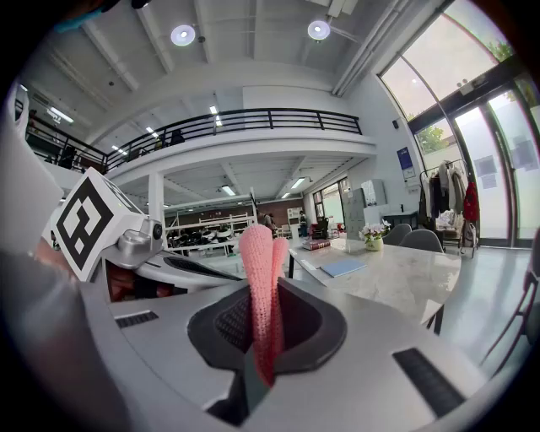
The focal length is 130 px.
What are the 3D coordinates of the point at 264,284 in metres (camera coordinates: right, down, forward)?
(-0.006, 0.051, 0.086)

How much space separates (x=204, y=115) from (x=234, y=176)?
6.546 feet

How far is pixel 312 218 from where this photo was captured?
18.204 ft

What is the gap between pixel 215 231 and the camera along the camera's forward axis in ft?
8.385

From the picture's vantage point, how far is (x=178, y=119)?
2616 mm

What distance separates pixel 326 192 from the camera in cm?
521.9

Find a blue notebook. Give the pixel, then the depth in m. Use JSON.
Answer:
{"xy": [342, 266], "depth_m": 0.620}

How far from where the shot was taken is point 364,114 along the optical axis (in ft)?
8.807

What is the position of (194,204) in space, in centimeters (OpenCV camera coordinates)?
(-156.9, -21.5, 233.9)

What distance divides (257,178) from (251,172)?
56.4cm

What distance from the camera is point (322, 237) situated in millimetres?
4734

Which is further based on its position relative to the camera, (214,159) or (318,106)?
(318,106)

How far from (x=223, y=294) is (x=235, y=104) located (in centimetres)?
429.4

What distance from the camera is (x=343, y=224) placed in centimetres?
473.6

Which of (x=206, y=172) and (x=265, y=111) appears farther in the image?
(x=206, y=172)

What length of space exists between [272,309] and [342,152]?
137.31 inches

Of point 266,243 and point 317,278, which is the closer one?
point 266,243

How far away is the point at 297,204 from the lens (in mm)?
5839

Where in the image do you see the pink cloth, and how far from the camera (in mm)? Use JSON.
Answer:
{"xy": [260, 287], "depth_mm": 85}
